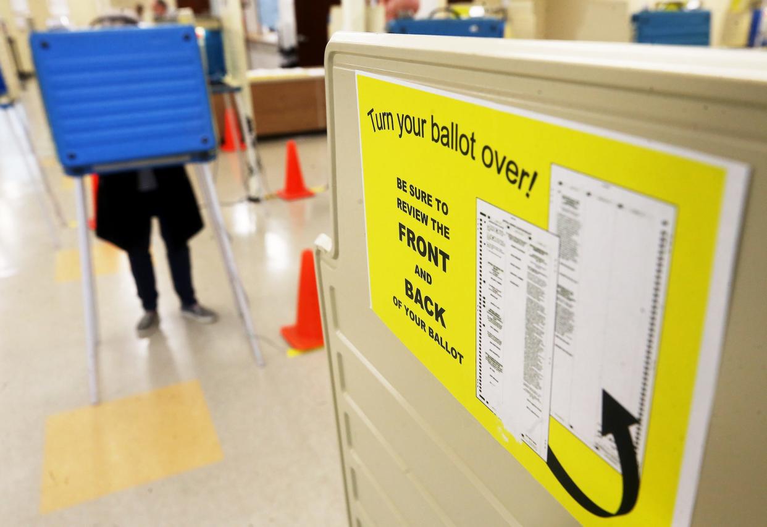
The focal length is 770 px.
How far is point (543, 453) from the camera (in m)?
1.418
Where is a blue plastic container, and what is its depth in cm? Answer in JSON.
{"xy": [125, 97], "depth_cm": 257.7}
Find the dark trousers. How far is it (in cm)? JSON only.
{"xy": [148, 270], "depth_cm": 339.9}
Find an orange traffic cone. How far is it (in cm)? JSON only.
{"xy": [306, 310], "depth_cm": 333.2}
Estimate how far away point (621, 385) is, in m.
1.298
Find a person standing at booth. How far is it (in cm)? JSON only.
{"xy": [136, 223], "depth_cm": 324.0}
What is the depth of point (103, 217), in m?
3.165
